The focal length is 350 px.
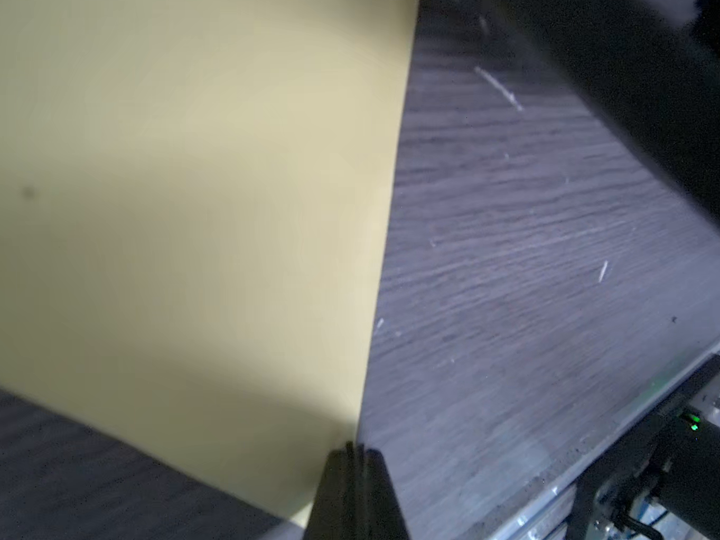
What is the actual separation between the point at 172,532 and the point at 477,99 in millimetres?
113

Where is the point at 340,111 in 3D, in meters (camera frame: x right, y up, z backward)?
(-0.004, 0.028, -0.067)

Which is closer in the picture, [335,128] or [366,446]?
[335,128]

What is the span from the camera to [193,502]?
0.075m

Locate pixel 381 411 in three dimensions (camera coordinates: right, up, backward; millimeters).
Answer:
(6, -37, -99)

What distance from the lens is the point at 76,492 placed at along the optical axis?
61 millimetres

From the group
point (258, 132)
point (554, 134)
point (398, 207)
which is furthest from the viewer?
point (554, 134)

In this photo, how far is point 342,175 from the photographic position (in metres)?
0.071

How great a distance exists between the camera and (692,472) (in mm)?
224

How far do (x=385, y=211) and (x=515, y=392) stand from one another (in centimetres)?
9.7

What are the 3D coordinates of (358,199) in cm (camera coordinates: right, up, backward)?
(0.0, 1.4, -7.5)

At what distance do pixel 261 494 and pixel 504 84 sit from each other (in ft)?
0.360

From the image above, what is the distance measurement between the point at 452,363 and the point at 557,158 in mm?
65

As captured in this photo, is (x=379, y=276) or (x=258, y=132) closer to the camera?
(x=258, y=132)

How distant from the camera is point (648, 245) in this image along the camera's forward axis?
6.45 inches

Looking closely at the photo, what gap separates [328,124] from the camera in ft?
0.218

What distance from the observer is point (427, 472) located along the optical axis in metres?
0.121

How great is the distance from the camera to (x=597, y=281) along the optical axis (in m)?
0.146

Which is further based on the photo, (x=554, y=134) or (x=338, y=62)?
(x=554, y=134)

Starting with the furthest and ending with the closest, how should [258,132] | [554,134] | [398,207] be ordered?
1. [554,134]
2. [398,207]
3. [258,132]

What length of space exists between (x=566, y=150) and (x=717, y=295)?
0.248 metres

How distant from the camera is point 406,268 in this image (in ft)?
0.289

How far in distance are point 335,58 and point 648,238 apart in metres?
0.165
